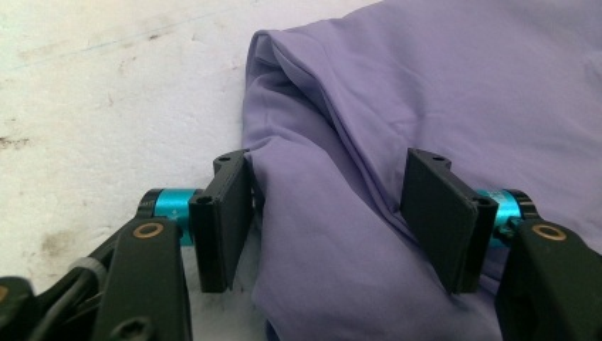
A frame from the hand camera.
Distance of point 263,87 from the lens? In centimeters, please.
About 11.5 cm.
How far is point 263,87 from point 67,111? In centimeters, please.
I'd say 8.2 cm.
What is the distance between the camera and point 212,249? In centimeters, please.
About 7.0 cm.
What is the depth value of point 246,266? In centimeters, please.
9.4 cm or so.
